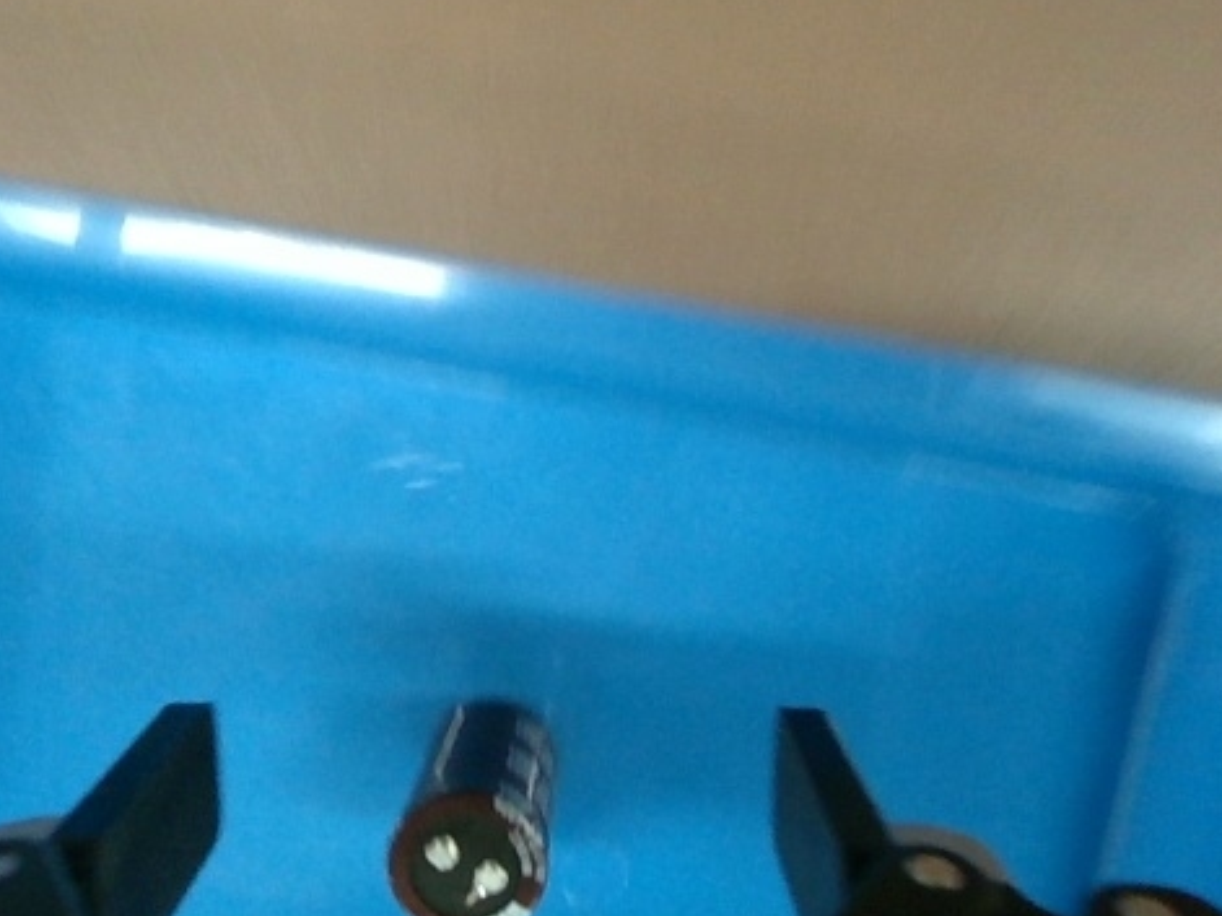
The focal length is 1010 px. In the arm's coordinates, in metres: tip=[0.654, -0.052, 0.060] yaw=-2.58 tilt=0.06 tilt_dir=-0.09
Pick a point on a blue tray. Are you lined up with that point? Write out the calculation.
Blue tray: pixel (86, 463)
Going straight down, the gripper lands at: (525, 649)
Offset right in the picture ≈ -0.099 m
Offset up in the picture ≈ 0.044 m
Picture right, in the arm's axes = (cos(yaw), sin(yaw)) = (cos(-2.58), sin(-2.58)) = (-0.846, -0.533)
Picture up, in the arm's axes = (-sin(yaw), cos(yaw)) = (0.533, -0.846)
Move = offset right × picture right + offset up × picture up = -0.099 × (-0.846, -0.533) + 0.044 × (0.533, -0.846) = (0.107, 0.016) m
New position = tip + move = (0.654, -0.052) + (0.107, 0.016) = (0.761, -0.036) m
Distance to move = √(0.107² + 0.016²) = 0.108 m
Lined up (within 0.02 m)? 0.108 ≥ 0.02, so no
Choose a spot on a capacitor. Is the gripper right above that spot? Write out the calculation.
Capacitor: pixel (473, 839)
Going straight down, the gripper lands at: (525, 649)
Offset right in the picture ≈ -0.006 m
Offset up in the picture ≈ -0.020 m
Picture right, in the arm's axes = (cos(yaw), sin(yaw)) = (cos(-2.58), sin(-2.58)) = (-0.846, -0.533)
Picture up, in the arm's axes = (-sin(yaw), cos(yaw)) = (0.533, -0.846)
Move = offset right × picture right + offset up × picture up = -0.006 × (-0.846, -0.533) + (-0.020) × (0.533, -0.846) = (-0.006, 0.020) m
New position = tip + move = (0.654, -0.052) + (-0.006, 0.020) = (0.648, -0.032) m
Distance to move = √((-0.006)² + 0.020²) = 0.021 m
Lined up (within 0.02 m)? 0.021 ≥ 0.02, so no
